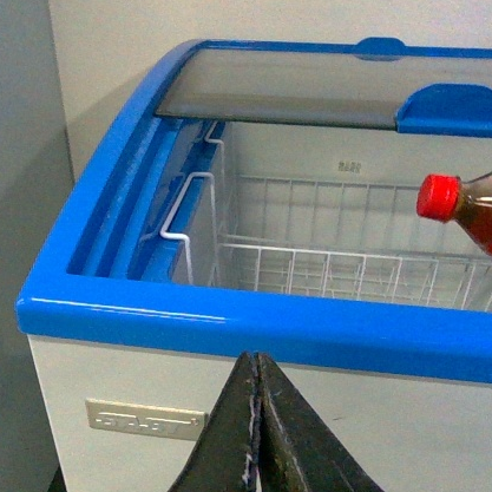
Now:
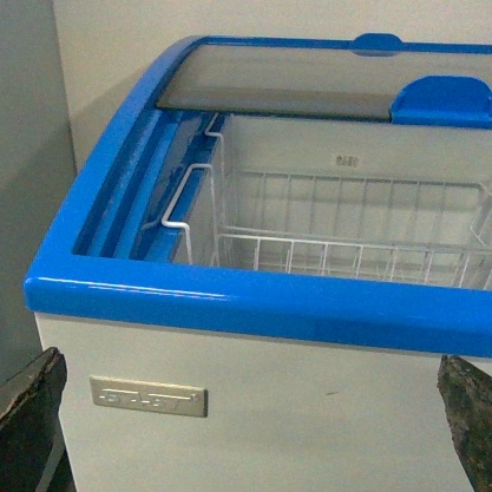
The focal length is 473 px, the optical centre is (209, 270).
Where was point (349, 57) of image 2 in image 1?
[353, 62]
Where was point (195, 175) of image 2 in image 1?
[195, 184]
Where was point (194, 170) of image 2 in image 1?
[194, 179]
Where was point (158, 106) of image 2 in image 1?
[157, 114]
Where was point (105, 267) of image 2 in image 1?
[102, 287]
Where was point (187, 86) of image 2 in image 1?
[186, 93]
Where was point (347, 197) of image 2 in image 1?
[350, 203]
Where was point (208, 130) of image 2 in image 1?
[208, 137]
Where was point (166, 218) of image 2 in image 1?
[166, 229]
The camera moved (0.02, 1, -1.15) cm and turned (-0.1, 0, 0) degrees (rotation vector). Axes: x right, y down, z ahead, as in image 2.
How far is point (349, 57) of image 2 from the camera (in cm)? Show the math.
Match in image 1: (353, 62)
Lens distortion: small
Corrected for the turn = (353, 62) rotated by (0.1, 0, 0) degrees = (353, 61)
Disparity in x = 353 − 349 = 4 px, too small to triangulate
Depth ≈ 55.9 cm
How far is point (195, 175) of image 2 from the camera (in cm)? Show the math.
Match in image 1: (195, 184)
Lens distortion: small
Corrected for the turn = (195, 184) rotated by (0.1, 0, 0) degrees = (195, 183)
Disparity in y = 183 − 175 = 8 px, too small to triangulate
Depth ≈ 45.5 cm
